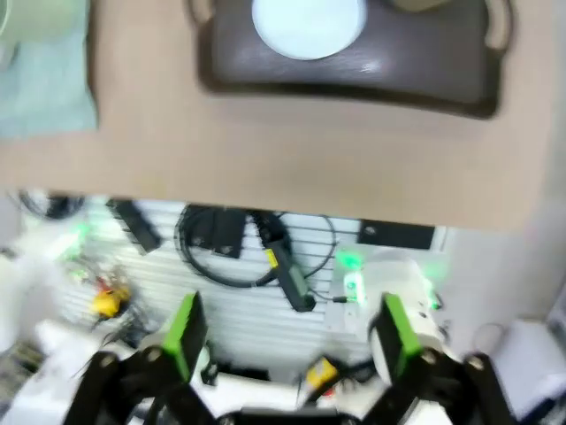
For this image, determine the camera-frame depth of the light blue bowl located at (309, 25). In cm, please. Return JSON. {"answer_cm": 29.7}
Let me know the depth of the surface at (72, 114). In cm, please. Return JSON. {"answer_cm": 40.9}
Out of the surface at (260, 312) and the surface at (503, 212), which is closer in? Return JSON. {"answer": "surface at (503, 212)"}
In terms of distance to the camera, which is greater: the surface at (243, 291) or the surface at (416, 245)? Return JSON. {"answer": "surface at (243, 291)"}
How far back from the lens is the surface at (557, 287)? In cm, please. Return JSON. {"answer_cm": 143.2}
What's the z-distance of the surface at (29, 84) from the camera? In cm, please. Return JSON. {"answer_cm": 38.8}
